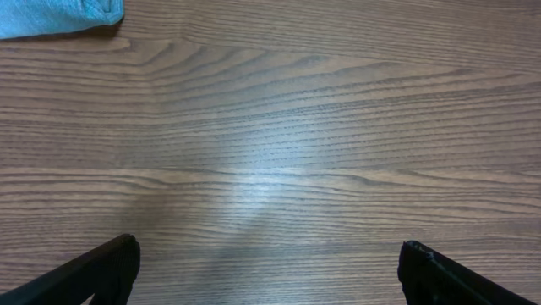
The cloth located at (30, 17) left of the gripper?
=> Yep
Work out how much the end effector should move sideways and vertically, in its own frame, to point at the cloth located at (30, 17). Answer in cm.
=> Go 18.8 cm left and 7.4 cm up.
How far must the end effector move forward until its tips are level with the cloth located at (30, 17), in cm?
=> 16.7 cm or so.
